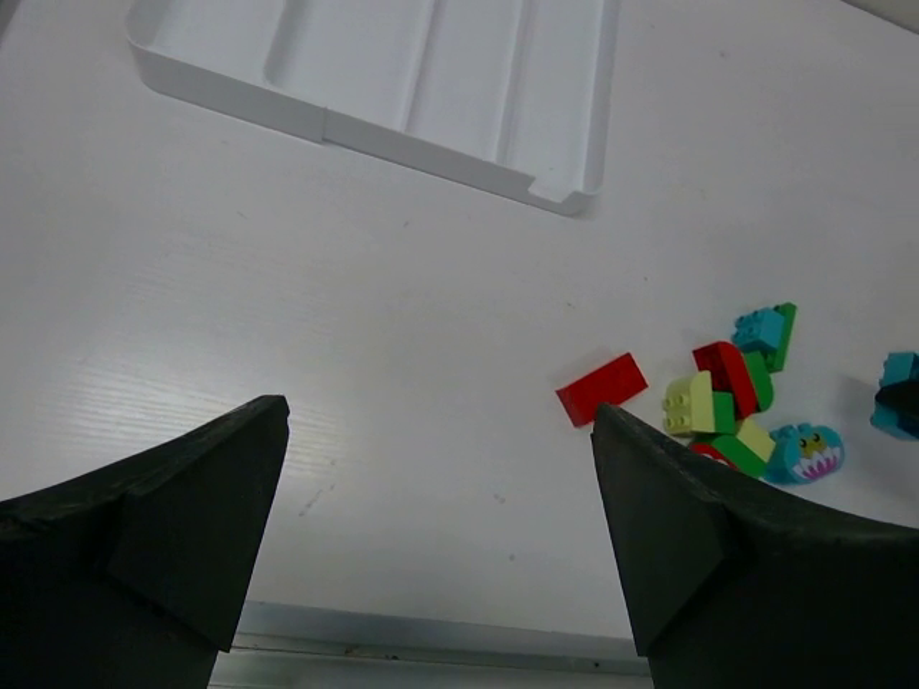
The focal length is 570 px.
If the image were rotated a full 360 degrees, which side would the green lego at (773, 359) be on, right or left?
Right.
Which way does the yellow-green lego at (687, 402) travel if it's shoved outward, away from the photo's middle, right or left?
Right.
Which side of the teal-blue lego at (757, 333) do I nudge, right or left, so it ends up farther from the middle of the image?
Left.
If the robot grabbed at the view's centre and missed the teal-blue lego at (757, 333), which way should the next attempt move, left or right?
Right.
